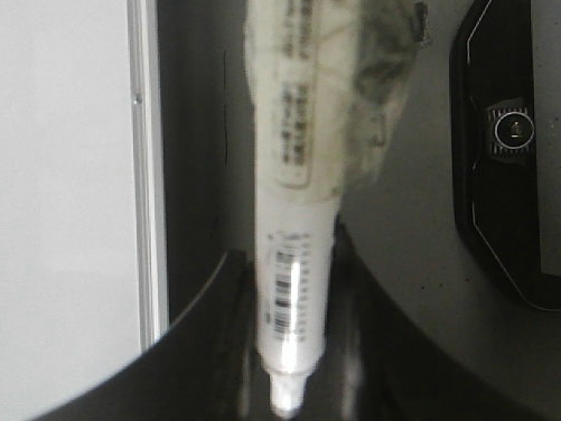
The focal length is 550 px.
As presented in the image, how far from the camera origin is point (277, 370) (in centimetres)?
10.8

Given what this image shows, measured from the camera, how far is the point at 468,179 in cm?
84.7

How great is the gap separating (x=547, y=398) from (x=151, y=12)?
900 millimetres

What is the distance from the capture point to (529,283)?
0.795 meters

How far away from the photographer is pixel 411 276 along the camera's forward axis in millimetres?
952

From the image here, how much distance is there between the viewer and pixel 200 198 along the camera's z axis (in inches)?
39.79

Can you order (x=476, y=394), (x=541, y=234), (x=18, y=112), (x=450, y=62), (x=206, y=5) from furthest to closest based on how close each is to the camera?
(x=206, y=5)
(x=450, y=62)
(x=541, y=234)
(x=18, y=112)
(x=476, y=394)

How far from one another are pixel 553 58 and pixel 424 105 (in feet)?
0.900

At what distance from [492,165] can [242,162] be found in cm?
42.8

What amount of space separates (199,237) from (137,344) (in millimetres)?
706

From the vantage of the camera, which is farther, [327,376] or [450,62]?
[450,62]

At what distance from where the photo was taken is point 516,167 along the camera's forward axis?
2.525ft

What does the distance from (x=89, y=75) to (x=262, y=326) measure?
22.7 centimetres

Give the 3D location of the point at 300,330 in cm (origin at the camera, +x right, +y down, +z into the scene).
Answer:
(0.4, 2.2, 10.4)

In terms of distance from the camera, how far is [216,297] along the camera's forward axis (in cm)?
9.7

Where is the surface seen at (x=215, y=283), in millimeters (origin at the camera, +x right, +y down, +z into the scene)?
(-12, 13, 102)

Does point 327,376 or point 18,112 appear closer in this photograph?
point 327,376

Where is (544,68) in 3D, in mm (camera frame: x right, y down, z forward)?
(338, -181, 686)

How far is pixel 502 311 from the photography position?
36.32 inches

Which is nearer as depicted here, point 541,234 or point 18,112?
point 18,112

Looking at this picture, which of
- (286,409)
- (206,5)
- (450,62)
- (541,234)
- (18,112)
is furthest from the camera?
(206,5)

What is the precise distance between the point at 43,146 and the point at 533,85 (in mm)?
652

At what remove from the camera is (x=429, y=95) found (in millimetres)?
915
